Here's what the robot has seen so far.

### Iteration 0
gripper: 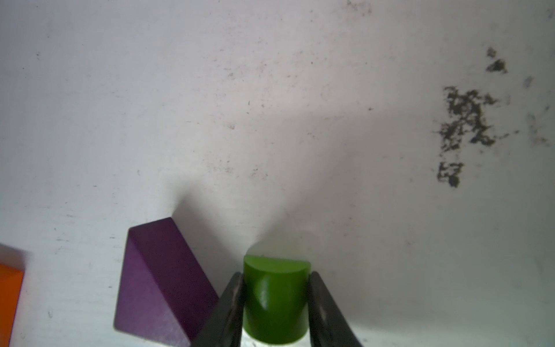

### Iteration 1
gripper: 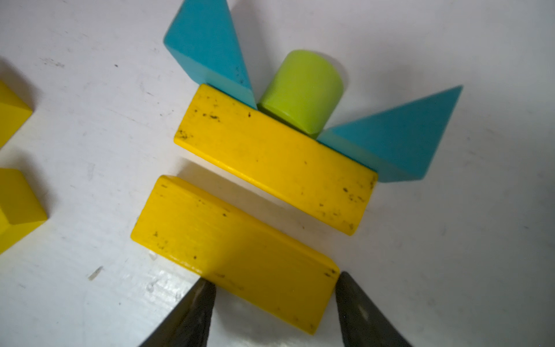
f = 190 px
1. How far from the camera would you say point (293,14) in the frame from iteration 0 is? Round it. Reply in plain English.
Somewhere near 4 inches.
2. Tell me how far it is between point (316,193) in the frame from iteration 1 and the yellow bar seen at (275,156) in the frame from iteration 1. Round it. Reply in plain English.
About 1 inch apart.
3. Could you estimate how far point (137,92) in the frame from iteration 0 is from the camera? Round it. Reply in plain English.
5 inches from the camera.
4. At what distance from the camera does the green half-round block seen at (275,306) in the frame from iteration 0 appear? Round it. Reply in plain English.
It's 3 inches away.
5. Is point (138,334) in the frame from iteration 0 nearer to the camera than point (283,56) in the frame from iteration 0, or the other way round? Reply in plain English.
point (138,334) in the frame from iteration 0
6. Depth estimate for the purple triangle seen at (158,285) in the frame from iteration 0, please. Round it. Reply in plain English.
Estimated at 3 inches.
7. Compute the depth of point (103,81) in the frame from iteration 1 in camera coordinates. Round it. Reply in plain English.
It's roughly 4 inches from the lens.
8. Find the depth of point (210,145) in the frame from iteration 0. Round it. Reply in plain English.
4 inches or so.
